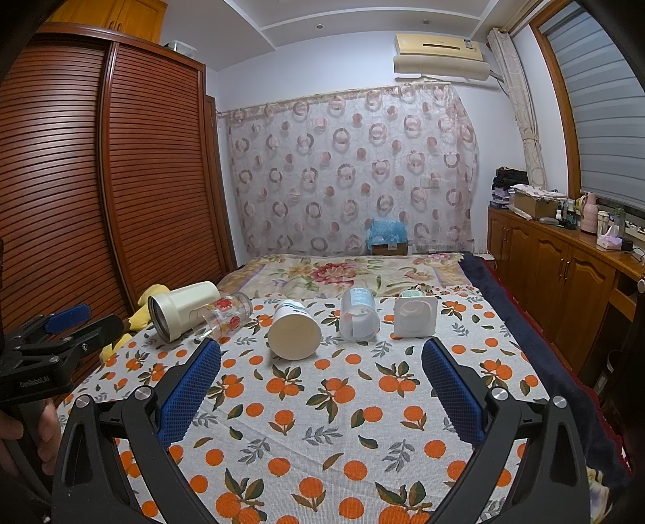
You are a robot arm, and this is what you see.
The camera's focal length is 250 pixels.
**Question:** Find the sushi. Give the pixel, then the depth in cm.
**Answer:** No sushi in view

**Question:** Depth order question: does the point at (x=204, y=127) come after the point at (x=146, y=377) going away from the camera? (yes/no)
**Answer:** Yes

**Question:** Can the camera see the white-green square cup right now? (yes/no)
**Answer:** Yes

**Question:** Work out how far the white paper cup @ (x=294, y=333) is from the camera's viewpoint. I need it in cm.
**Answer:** 31.9

